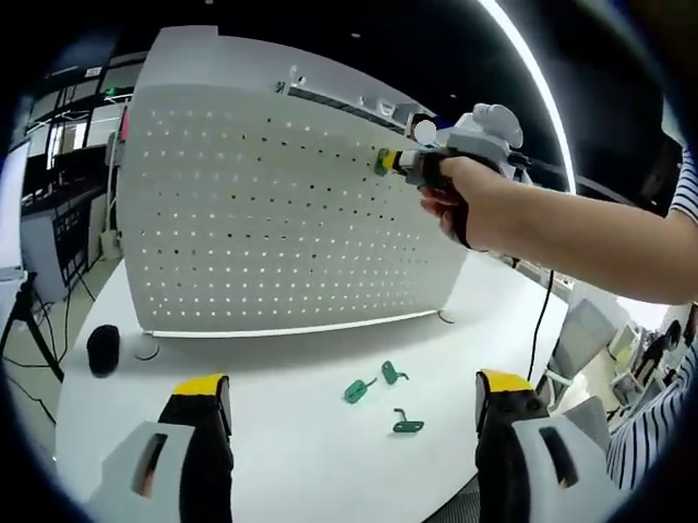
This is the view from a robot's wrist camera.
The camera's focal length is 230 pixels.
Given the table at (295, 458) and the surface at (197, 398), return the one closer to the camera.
the surface at (197, 398)
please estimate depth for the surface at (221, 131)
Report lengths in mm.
approx. 208 mm
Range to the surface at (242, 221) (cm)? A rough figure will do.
approx. 28 cm
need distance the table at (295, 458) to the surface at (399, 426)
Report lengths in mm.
approx. 143 mm
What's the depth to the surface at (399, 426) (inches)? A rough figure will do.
approx. 10 in
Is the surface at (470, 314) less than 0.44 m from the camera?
no
